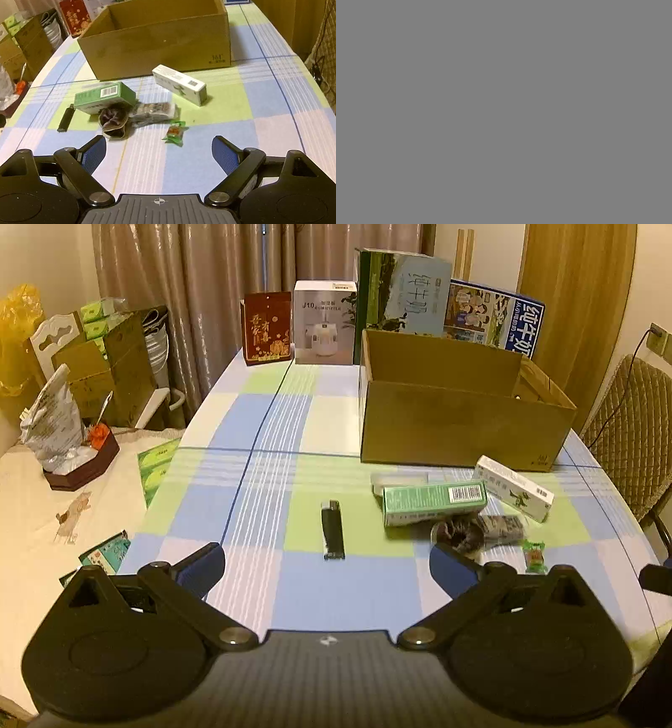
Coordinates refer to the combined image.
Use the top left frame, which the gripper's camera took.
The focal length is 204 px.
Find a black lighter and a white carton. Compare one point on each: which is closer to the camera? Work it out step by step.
Black lighter: at (66, 116), depth: about 42.6 cm
White carton: at (180, 84), depth: about 37.5 cm
Depths: 37.5 < 42.6
Answer: white carton
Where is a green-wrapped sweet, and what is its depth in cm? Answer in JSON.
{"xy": [175, 133], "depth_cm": 32.0}
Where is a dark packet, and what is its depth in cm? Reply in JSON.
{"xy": [157, 111], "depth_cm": 35.3}
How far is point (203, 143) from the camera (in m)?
0.31
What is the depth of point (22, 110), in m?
0.50
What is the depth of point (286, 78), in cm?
36.1
